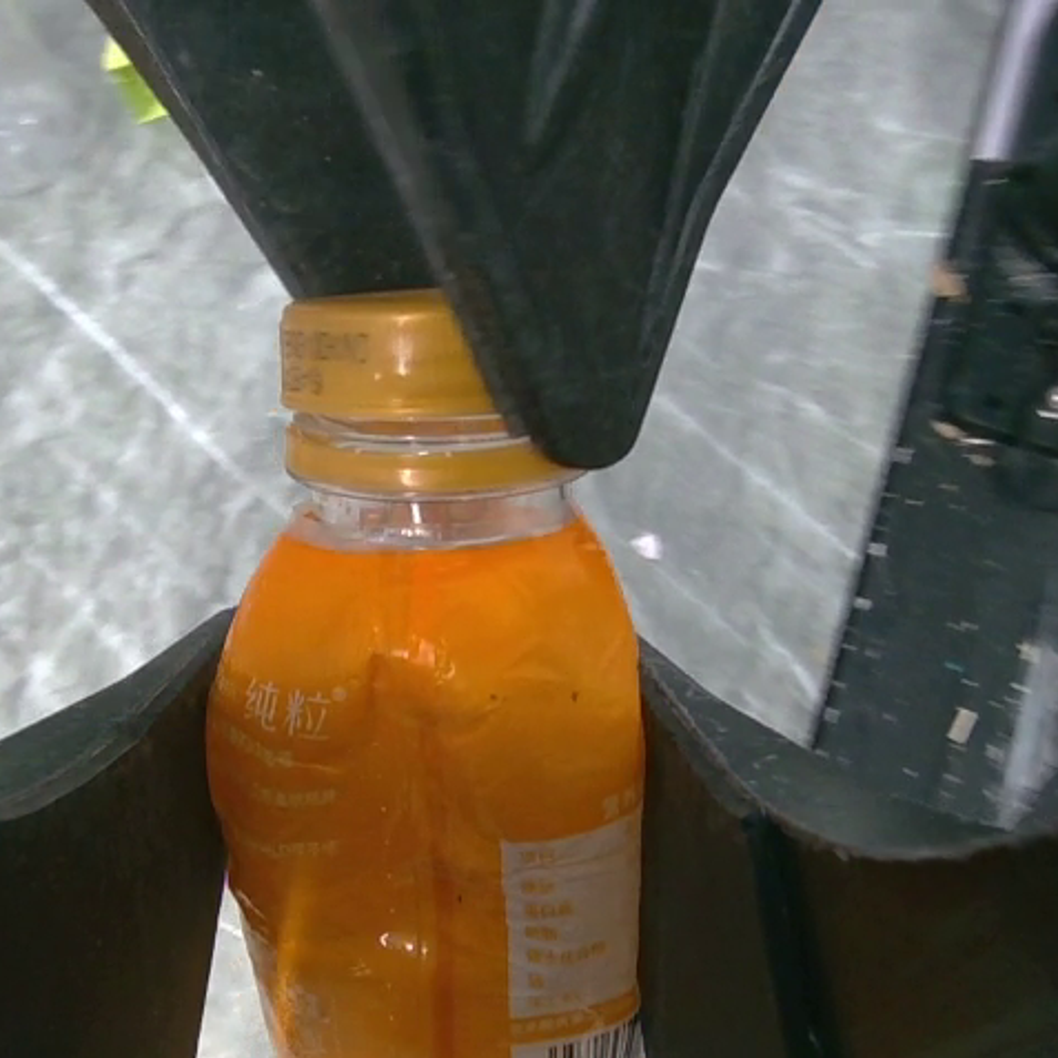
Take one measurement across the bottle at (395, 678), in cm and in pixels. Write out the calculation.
Actual size ≈ 5.3 cm
Endpoints: (216, 678), (637, 678)
Size in pixels = 637 − 216 = 421 px
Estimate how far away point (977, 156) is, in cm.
34.9
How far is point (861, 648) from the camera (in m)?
0.301
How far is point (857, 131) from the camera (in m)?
0.355
